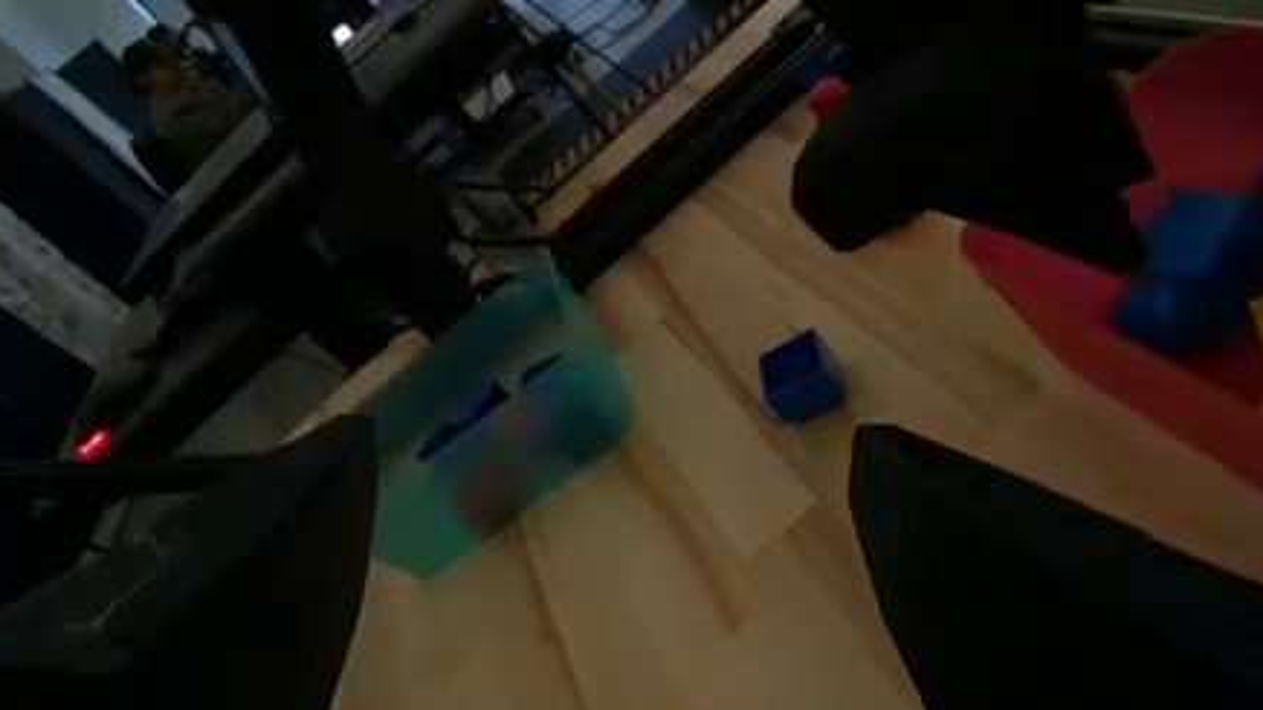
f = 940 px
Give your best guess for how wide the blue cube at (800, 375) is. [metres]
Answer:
0.035 metres
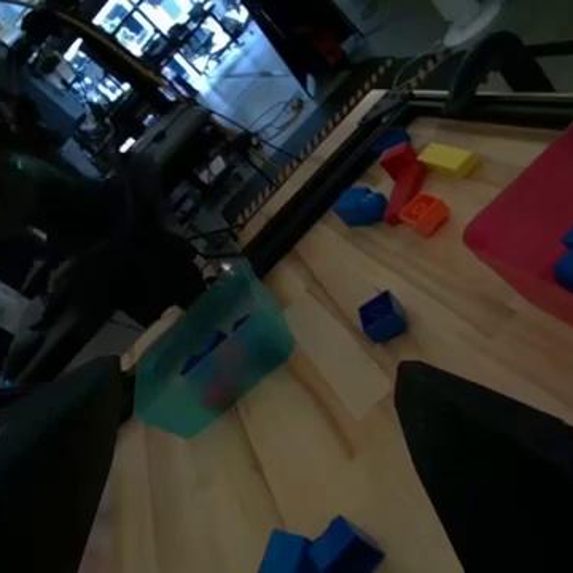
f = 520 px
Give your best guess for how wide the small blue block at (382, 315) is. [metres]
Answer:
0.035 metres
